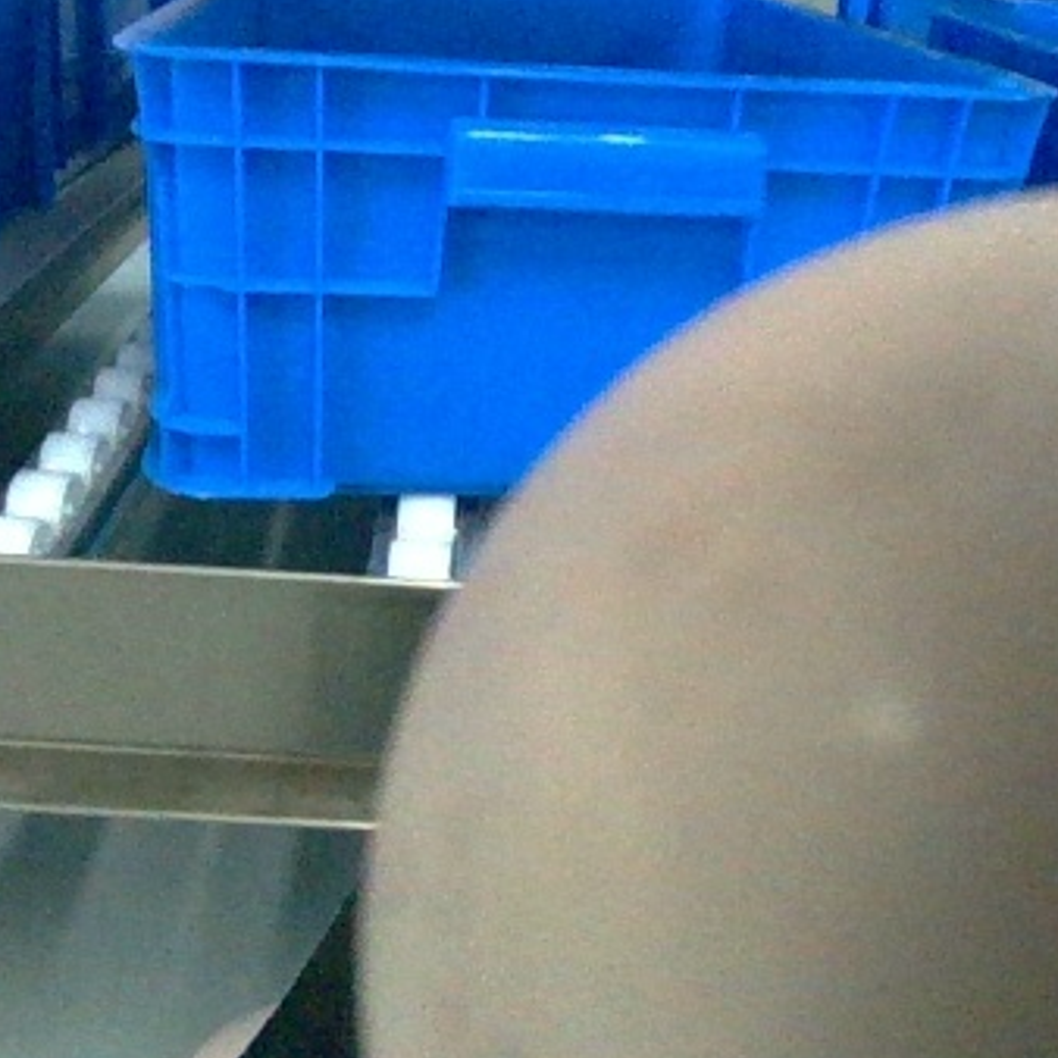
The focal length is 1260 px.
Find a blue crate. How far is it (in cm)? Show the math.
Pixel: (449, 189)
Edge pixels: (155, 229), (915, 214)
Size in the image = √((915 - 155)² + (229 - 214)²) = 760 px
True size ≈ 26.7 cm
Distance from the camera = focal length × true size / size in the image = 1260 × 26.7 / 760 = 44.3 cm
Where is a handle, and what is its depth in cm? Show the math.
Pixel: (511, 164)
Edge pixels: (453, 163), (765, 176)
Size in the image = √((765 - 453)² + (176 - 163)²) = 312 px
True size ≈ 10.4 cm
Distance from the camera = focal length × true size / size in the image = 1260 × 10.4 / 312 = 42.0 cm
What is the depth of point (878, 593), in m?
0.061
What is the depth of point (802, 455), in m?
0.067
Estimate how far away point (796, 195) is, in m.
0.451
